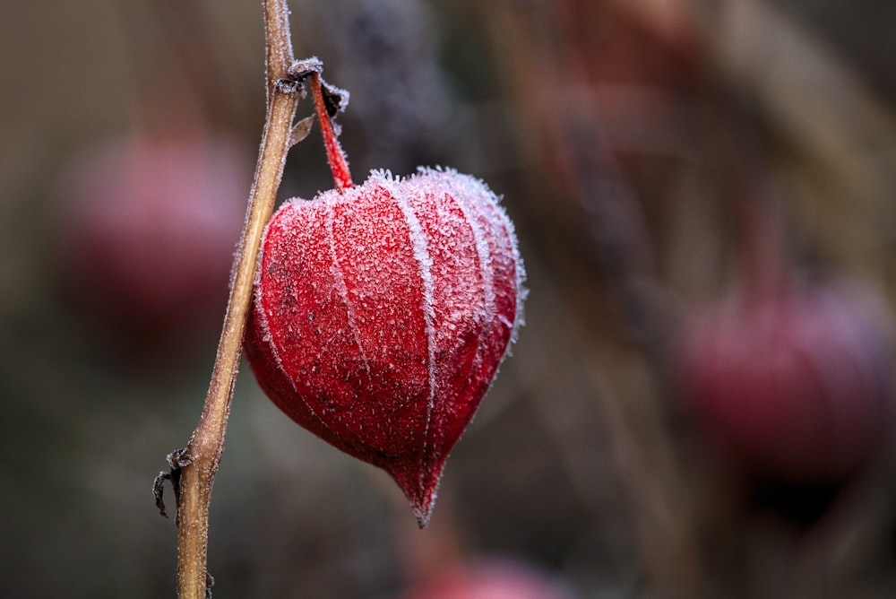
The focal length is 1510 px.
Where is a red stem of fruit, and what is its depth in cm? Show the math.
Location: (331, 138)
Opposite edges: (312, 73), (345, 188)
Size in the image = √((345 − 312)² + (188 − 73)²) = 120 px
Actual size ≈ 1.7 cm
Distance from the camera = focal length × actual size ÷ size in the image = 1510 × 1.7 ÷ 120 = 21.4 cm
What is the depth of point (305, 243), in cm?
20.6
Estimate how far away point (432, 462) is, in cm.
22.0
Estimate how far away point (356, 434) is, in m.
0.214
